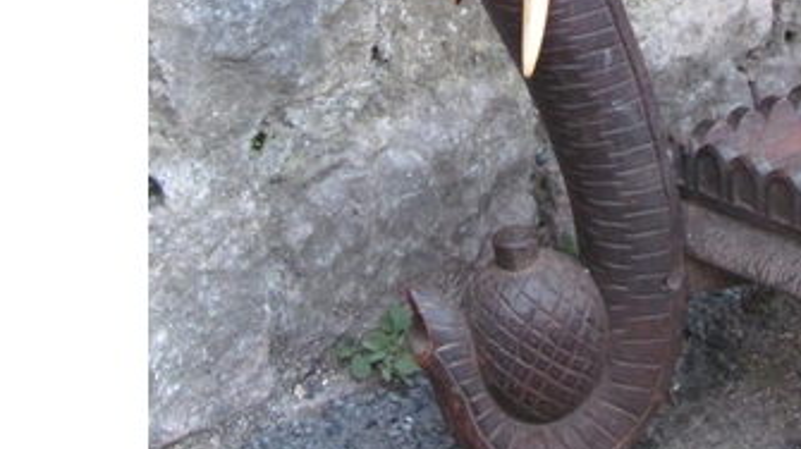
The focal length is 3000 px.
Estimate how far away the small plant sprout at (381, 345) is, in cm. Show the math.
Opposite edges: (334, 351), (412, 351)
Actual size ≈ 3.7 cm
Size in pixels = 412 - 334 = 78 px
Depth = focal length × actual size / size in pixels = 3000 × 3.7 / 78 = 142.3 cm
